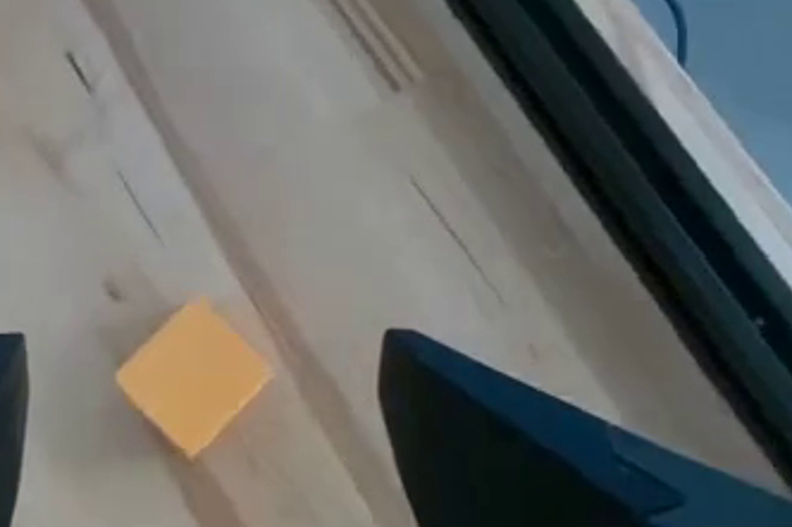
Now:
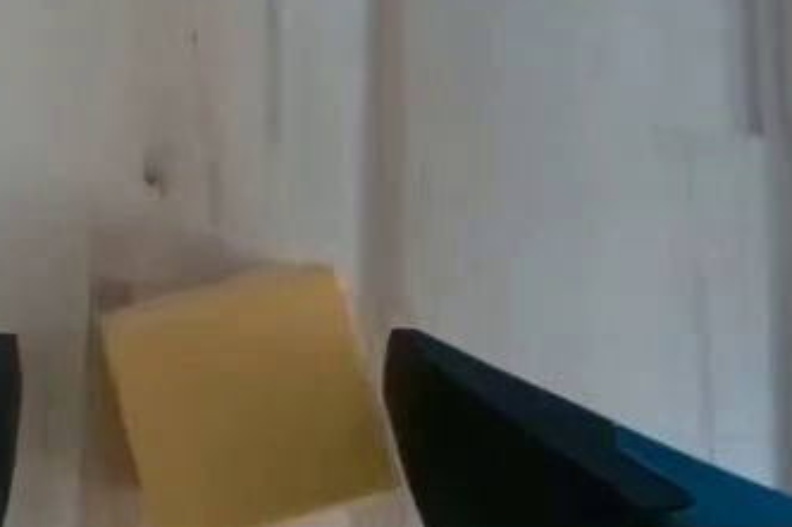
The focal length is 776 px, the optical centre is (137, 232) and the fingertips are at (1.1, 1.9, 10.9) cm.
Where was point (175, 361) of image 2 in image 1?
[161, 377]
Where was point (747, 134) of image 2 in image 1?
[394, 93]
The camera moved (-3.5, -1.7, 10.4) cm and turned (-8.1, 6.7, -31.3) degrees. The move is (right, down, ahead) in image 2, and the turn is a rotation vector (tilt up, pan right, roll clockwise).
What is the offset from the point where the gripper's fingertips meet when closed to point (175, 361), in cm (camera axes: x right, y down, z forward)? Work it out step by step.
Match in image 1: (161, 377)
Lens distortion: small
Corrected for the turn = (161, 377) rotated by (8.1, -6.7, 31.3) degrees = (25, 239)
Disparity in x = 25 - 175 = -150 px
Pixels from centre = 25 - 137 = -112 px
Depth = (focal length * move right - pixels from centre * move ahead) / disparity = (776 * (-3.5) - (-112) * 10.4) / (-150) = (-2716 - (-1164.8)) / (-150) = -1551.2 / (-150) = 10.3 cm
Right of the camera = (x - centre x) * depth / focal length = (175 - 137) * 10.3 / 776 = 0.5 cm
Down from the camera = (y - centre y) * depth / focal length = (361 - 232) * 10.3 / 776 = 1.7 cm
From the fingertips = (right, down, depth) - fingertips = (0.5, 1.7, 10.3) - (1.1, 1.9, 10.9) = (-0.6, -0.2, -0.6) cm
Between the fingers? yes
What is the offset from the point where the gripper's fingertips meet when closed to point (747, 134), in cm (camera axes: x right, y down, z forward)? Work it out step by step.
Match in image 1: (394, 93)
Lens distortion: small
Corrected for the turn = (394, 93) rotated by (8.1, -6.7, 31.3) degrees = (368, 119)
Disparity in x = 368 - 747 = -379 px
Pixels from centre = 368 - 137 = 231 px
Depth = (focal length * move right - pixels from centre * move ahead) / disparity = (776 * (-3.5) - 231 * 10.4) / (-379) = (-2716 - 2402.4) / (-379) = -5118.4 / (-379) = 13.5 cm
Right of the camera ≈ 10.8 cm
Down from the camera ≈ -1.7 cm
From the fingertips = (right, down, depth) - fingertips = (10.8, -1.7, 13.5) - (1.1, 1.9, 10.9) = (9.7, -3.6, 2.6) cm
Between the fingers? no
